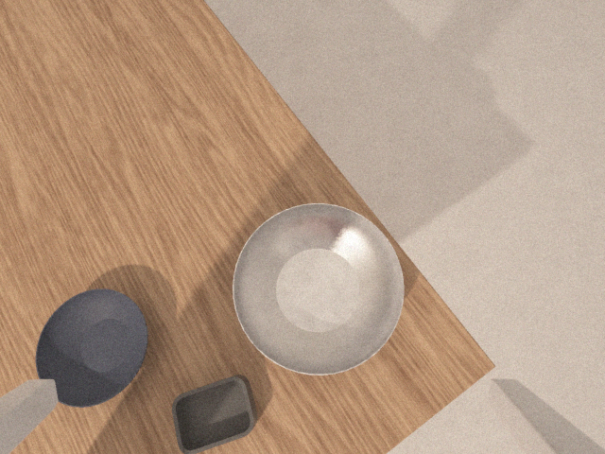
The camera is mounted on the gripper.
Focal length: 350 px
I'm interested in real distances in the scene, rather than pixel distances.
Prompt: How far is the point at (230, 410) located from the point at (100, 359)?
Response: 14.8 centimetres

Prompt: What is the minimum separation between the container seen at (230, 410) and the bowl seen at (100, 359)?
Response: 4.5 centimetres

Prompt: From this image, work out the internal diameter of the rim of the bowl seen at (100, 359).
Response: 11.0 centimetres

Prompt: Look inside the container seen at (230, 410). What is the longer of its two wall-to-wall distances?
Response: 6.6 centimetres

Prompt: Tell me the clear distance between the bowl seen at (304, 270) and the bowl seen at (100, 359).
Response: 9.5 centimetres

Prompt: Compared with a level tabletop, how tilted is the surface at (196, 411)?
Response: 0 deg

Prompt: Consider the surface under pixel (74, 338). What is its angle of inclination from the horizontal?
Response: 28 deg

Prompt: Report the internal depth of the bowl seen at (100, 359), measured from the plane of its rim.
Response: 2.5 centimetres

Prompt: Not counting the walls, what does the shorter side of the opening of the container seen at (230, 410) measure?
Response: 4.6 centimetres

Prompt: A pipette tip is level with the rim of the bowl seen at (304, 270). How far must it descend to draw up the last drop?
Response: 4.3 centimetres

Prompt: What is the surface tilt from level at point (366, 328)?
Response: 34 deg

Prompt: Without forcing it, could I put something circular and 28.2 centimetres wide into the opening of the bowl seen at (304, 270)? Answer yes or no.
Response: no

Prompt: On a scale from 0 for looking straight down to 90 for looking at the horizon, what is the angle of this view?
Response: 18 deg

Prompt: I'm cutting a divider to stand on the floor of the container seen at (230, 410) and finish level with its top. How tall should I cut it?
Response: 1.9 centimetres

